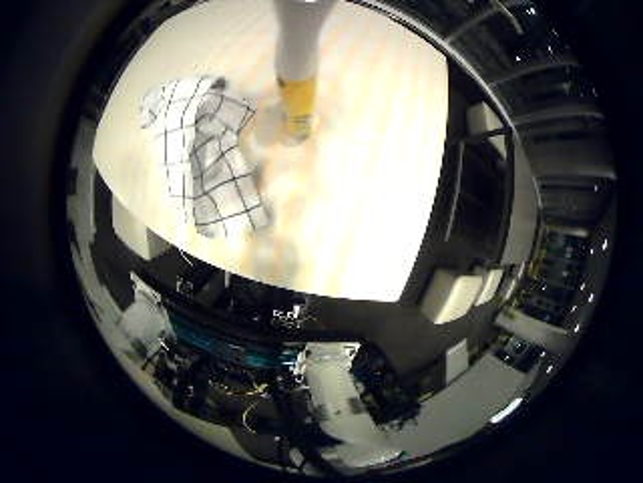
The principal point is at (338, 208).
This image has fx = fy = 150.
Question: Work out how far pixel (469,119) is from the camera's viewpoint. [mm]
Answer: 1194 millimeters

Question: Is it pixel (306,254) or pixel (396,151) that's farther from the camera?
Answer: Pixel (396,151)

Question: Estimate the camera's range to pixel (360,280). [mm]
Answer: 327 millimeters

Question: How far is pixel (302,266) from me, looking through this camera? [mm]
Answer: 293 millimeters

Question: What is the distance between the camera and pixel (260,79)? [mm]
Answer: 255 millimeters

